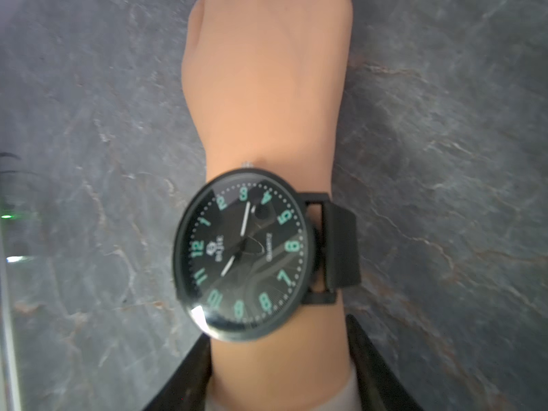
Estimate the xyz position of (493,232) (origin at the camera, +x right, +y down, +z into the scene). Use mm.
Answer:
(92, 10, 95)

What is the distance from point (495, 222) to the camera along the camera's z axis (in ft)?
0.310

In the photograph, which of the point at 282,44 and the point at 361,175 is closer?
the point at 282,44

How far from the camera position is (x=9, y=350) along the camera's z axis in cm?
21.3

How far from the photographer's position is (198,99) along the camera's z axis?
102 millimetres

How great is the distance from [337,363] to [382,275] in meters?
0.052

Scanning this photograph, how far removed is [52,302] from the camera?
0.654ft

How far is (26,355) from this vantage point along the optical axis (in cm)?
20.3

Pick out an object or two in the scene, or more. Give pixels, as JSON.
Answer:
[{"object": "watch", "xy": [241, 254]}]

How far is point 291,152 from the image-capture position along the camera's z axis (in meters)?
0.082

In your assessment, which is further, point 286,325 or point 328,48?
point 328,48

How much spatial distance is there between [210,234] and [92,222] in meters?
0.176

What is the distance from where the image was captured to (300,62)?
0.297 ft

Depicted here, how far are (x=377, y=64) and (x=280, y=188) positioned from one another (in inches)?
3.93

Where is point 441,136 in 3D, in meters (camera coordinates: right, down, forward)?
(0.079, -0.030, 0.106)

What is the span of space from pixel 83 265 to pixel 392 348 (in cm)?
22.5

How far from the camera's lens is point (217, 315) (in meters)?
0.068

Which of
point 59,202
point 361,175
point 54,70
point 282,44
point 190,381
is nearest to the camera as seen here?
point 190,381
